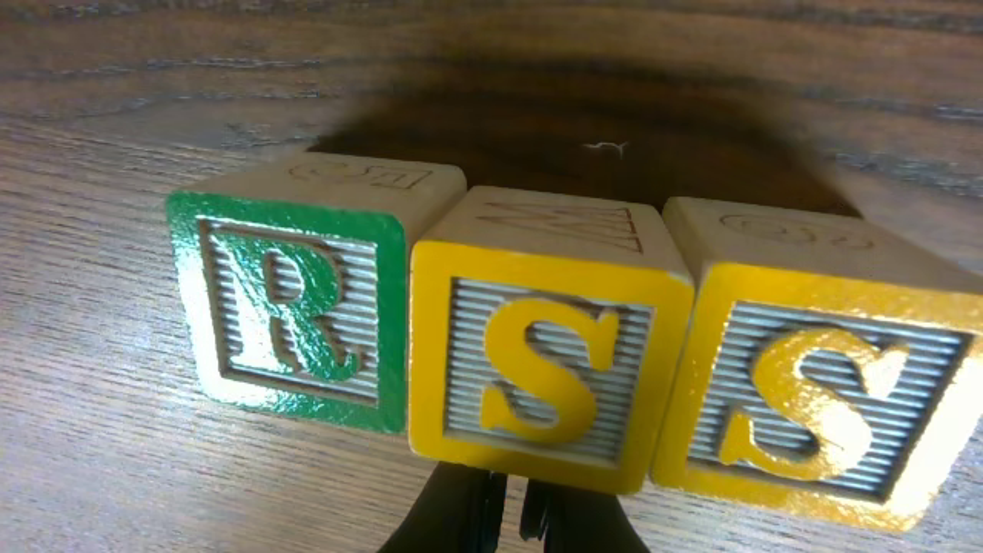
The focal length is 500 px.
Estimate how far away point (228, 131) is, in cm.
8.7
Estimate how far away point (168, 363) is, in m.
0.110
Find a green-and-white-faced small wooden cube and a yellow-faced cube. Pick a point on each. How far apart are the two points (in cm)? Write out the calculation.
Green-and-white-faced small wooden cube: pixel (295, 231), depth ≈ 5.7 cm
Yellow-faced cube: pixel (550, 289), depth ≈ 5.4 cm
Gap across the image ≈ 3.0 cm
Depth gap = 5.7 − 5.4 = 0.3 cm
Total distance = √(gap across the image² + depth gap²) = √(3.0² + 0.3²) = 3.0 cm
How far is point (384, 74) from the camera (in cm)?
7.8
